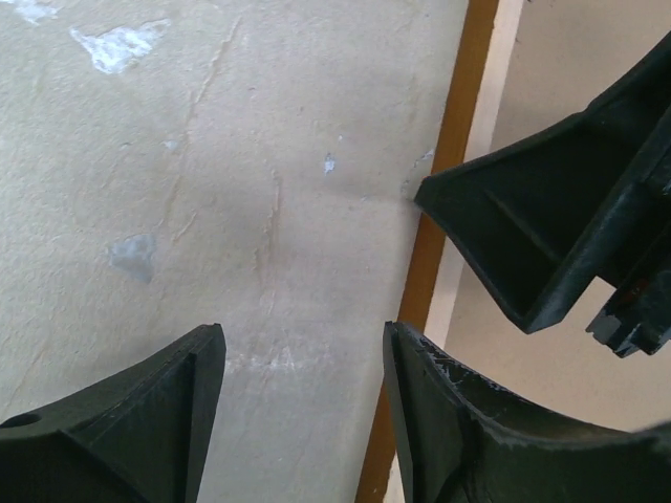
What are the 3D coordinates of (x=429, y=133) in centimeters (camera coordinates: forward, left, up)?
(21.5, -4.4, 5.6)

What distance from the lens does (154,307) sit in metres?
0.16

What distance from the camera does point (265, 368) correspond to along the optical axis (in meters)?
0.19

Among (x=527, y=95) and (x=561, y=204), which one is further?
(x=527, y=95)

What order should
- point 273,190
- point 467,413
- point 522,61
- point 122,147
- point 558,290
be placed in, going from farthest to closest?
point 522,61 > point 273,190 > point 122,147 > point 558,290 > point 467,413

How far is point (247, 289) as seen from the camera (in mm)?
181

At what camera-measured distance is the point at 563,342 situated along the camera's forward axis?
29.1cm

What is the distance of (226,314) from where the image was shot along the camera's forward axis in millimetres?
178

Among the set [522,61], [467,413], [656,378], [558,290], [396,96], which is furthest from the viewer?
[656,378]

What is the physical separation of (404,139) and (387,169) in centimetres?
1.6

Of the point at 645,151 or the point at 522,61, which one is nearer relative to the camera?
the point at 645,151

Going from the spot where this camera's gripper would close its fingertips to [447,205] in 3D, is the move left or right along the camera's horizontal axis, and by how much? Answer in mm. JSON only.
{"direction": "right", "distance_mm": 53}

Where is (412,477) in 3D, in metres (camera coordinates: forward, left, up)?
(0.115, -0.020, -0.058)

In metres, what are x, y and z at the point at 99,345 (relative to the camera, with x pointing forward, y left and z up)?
(0.156, 0.084, -0.033)

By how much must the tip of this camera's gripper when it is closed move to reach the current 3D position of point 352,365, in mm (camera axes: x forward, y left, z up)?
(63, -18, -27)

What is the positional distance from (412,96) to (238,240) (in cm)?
10.4

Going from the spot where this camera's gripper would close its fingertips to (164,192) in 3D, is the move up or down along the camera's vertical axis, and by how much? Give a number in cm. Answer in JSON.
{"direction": "up", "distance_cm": 4.8}

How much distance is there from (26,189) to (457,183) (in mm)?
147

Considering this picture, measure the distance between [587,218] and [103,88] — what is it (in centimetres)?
15.8

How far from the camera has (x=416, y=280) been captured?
0.709 feet

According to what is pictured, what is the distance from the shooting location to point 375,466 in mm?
219

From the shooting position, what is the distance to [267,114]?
0.576 feet

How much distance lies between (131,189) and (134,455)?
0.10 meters

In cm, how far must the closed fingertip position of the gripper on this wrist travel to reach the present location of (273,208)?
5.7

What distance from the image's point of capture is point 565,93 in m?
0.25

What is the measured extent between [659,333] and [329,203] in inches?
4.86

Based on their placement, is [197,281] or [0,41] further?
[197,281]
